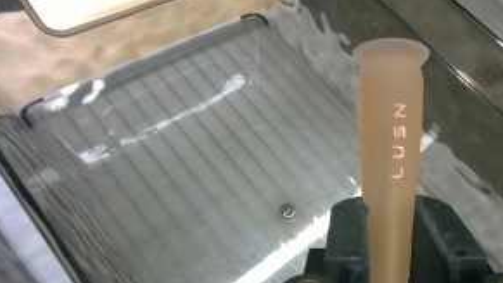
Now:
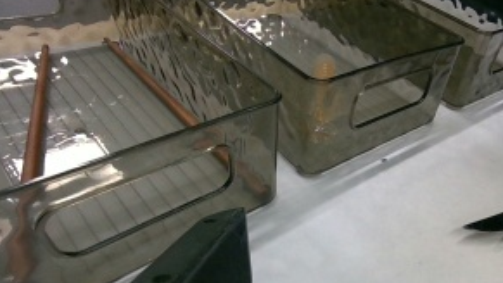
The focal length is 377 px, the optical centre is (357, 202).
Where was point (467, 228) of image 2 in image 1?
out of view
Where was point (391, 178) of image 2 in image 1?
out of view
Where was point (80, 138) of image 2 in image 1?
out of view
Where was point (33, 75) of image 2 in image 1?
out of view
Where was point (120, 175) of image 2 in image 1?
out of view
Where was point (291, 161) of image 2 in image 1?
out of view
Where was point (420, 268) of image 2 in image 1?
out of view
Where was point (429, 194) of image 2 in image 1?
out of view
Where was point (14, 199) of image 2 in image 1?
out of view
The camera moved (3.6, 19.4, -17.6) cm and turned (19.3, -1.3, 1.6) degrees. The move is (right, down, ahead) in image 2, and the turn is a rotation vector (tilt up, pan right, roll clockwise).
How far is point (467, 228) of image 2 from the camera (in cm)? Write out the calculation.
Match in image 1: out of view, so can't triangulate
Depth by eye ≈ 25.6 cm
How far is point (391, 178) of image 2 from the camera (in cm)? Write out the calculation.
Match in image 1: out of view, so can't triangulate
Depth by eye ≈ 28.3 cm
